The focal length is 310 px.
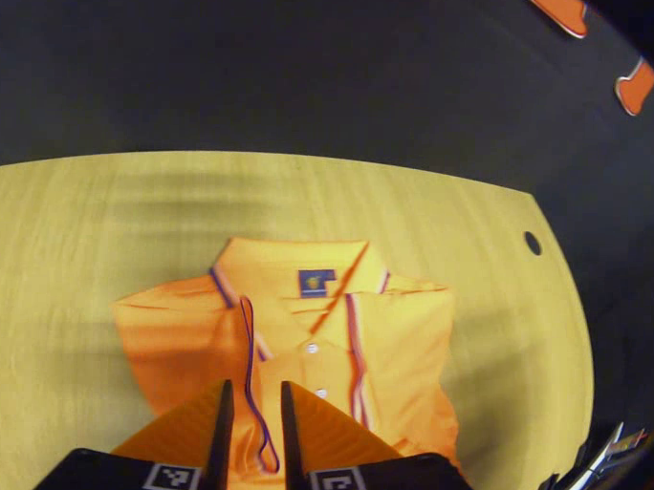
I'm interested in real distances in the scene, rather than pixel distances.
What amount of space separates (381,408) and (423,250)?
9.02 inches

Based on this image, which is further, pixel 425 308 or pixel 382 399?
pixel 425 308

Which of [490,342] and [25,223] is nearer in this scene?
[25,223]

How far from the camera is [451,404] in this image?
0.932 feet

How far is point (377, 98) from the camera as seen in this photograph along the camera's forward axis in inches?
13.01

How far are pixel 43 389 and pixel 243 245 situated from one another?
0.266 meters

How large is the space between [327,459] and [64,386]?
0.257 m

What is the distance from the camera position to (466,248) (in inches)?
16.96

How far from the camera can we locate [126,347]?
0.701 ft

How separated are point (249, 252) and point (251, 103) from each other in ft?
0.641

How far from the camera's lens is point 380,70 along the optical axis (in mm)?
287

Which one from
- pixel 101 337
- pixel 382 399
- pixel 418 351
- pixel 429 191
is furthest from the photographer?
pixel 429 191

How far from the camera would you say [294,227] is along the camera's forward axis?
1.140 ft

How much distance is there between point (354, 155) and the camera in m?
0.439

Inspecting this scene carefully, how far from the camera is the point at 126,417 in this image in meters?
0.179

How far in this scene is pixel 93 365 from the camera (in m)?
0.192

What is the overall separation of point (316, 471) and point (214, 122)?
382 mm

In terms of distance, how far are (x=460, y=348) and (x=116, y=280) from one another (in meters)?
0.395

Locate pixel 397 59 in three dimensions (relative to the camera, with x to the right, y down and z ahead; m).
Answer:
(0.090, -0.227, 0.273)

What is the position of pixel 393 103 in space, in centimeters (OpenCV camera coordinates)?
(9.2, -19.8, 34.2)

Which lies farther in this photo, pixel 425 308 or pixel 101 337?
pixel 425 308

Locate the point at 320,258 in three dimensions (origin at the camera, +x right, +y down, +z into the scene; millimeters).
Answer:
(-6, 16, 327)

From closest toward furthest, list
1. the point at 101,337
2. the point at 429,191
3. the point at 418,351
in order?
the point at 101,337 → the point at 418,351 → the point at 429,191
